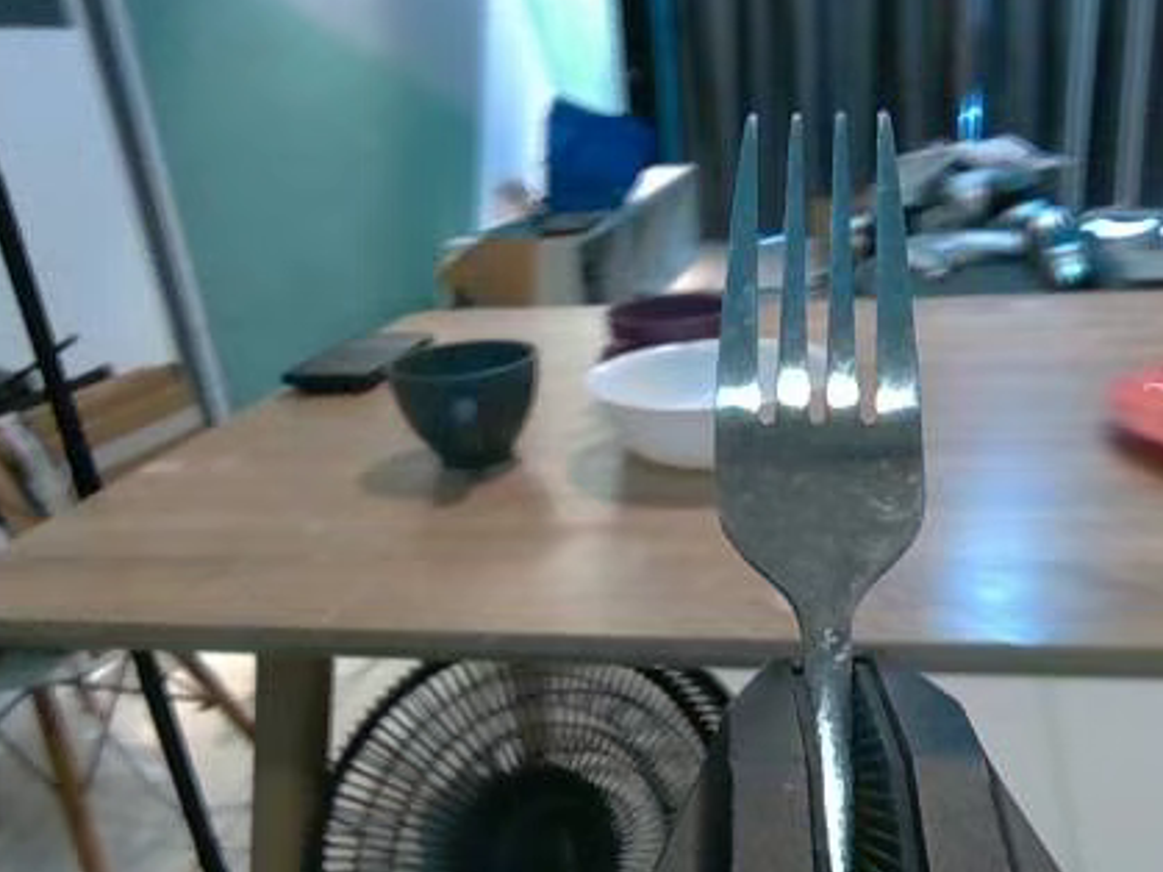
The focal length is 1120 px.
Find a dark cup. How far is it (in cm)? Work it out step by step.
Pixel: (462, 395)
Endpoints: (398, 404), (531, 404)
Apparent size = 531 - 398 = 133 px
Real size ≈ 8.0 cm
Distance from the camera = focal length · real size / apparent size = 1120 · 8.0 / 133 = 67.4 cm
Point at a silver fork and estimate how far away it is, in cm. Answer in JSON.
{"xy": [820, 492], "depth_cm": 12.2}
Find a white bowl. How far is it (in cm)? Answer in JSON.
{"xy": [673, 420], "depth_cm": 64.6}
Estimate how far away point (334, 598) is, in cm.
54.5
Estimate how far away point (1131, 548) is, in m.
0.516
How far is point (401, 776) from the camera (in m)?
0.777
